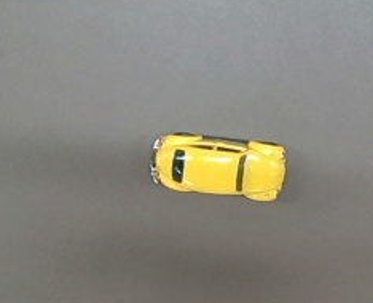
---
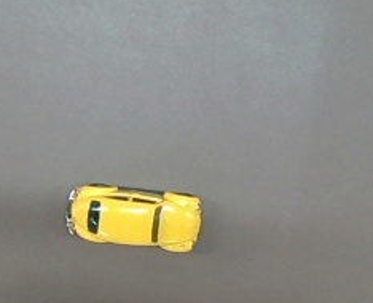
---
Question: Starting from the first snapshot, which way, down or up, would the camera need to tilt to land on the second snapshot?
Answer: up

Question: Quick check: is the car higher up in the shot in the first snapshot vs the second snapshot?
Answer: yes

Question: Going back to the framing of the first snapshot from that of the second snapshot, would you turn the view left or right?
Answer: left

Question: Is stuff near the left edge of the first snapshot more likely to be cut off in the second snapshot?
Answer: yes

